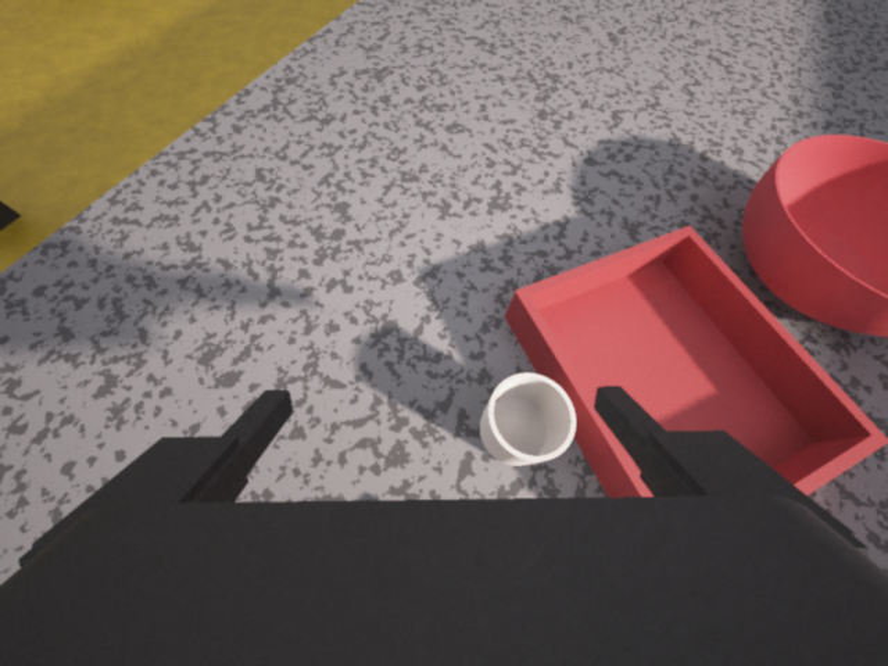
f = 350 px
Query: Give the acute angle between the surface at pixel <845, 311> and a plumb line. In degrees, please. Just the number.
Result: 13
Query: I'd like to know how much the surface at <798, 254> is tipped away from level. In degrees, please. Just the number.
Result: 87
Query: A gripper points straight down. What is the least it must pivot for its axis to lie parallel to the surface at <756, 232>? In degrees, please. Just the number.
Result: 16
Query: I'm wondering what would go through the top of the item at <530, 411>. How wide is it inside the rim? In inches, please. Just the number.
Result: 1.3
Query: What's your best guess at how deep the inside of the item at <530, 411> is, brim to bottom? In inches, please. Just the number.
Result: 1.2
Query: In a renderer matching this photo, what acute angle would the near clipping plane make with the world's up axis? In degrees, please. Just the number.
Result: 65
